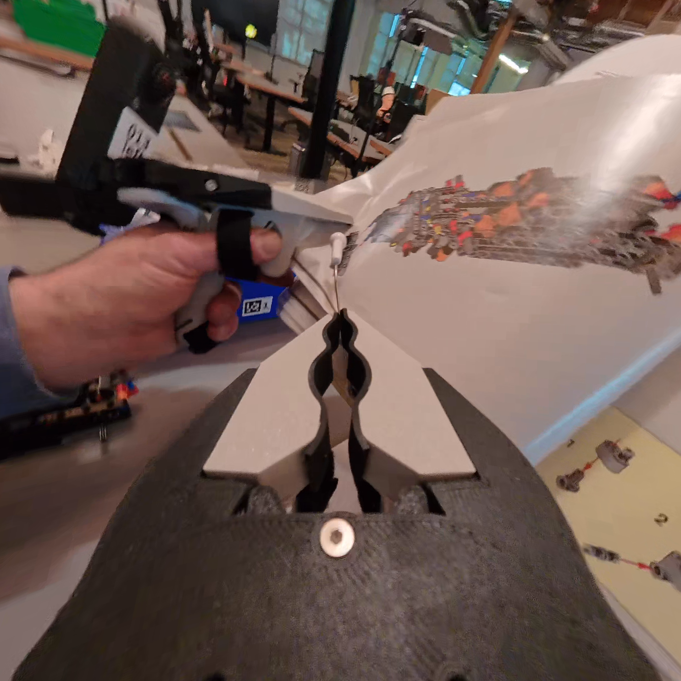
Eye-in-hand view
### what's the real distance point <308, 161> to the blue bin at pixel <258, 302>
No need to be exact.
25 inches

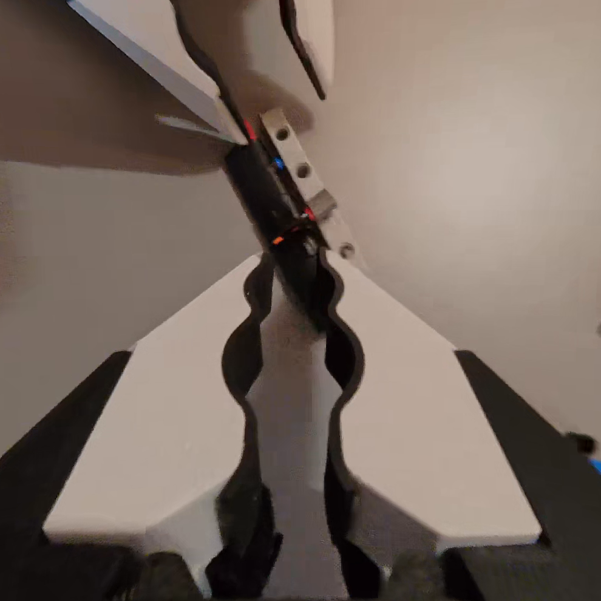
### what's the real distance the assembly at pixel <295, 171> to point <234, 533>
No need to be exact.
5 inches

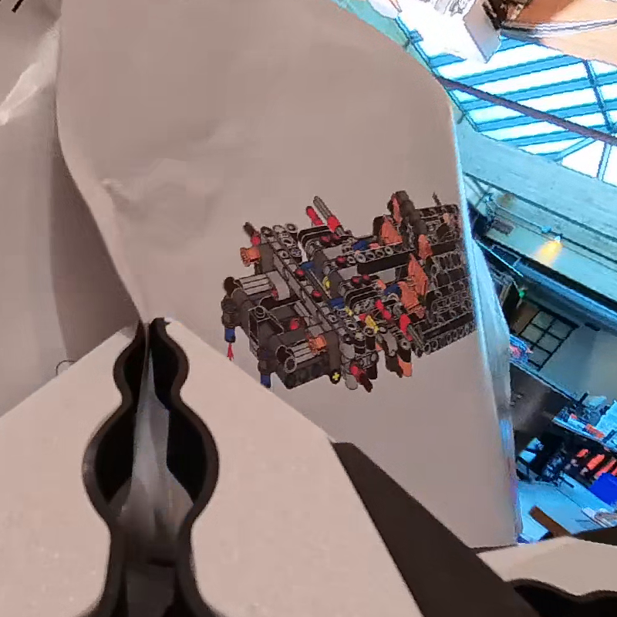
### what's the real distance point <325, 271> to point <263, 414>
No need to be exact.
4 inches

